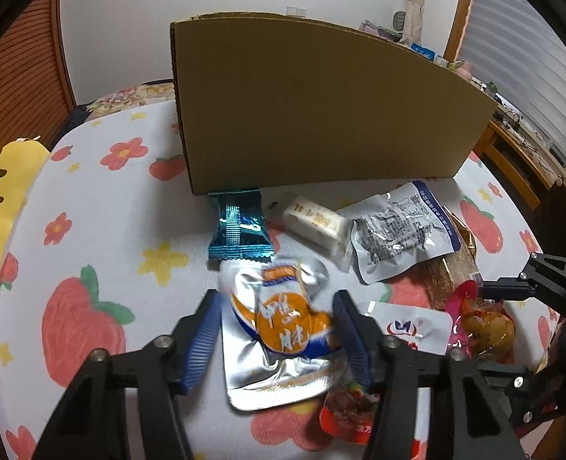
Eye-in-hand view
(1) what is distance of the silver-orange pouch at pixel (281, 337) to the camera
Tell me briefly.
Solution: Roughly 4.0 inches.
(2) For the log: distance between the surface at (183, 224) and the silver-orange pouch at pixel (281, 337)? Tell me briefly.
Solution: Just about 3.9 inches.
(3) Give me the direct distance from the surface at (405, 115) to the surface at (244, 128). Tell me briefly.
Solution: Roughly 4.7 inches in a straight line.
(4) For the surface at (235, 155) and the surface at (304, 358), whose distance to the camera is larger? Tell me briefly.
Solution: Looks like the surface at (235, 155).
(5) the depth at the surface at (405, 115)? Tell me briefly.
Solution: It's about 5.8 inches away.
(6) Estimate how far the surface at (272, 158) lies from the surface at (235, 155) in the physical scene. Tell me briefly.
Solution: Estimated: 1.0 inches.
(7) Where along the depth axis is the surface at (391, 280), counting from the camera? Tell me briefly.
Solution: It's about 5.7 inches away.
